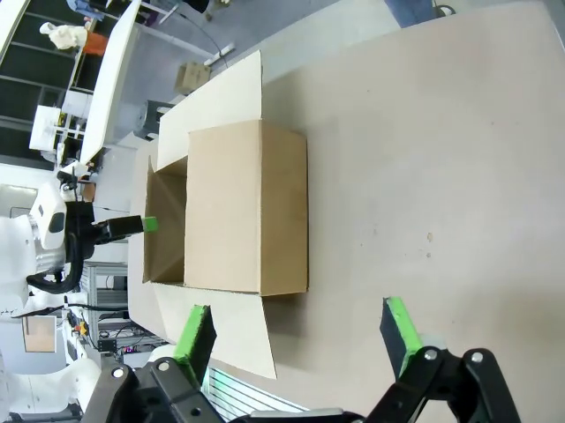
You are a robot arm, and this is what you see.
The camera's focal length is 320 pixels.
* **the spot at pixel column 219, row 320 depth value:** 48.0 centimeters
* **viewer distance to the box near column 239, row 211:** 42.7 centimeters
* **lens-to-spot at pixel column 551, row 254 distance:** 25.8 centimeters
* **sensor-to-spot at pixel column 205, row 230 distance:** 44.4 centimeters
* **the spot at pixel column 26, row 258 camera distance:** 32.7 centimeters
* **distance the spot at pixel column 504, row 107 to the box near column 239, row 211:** 36.9 centimeters
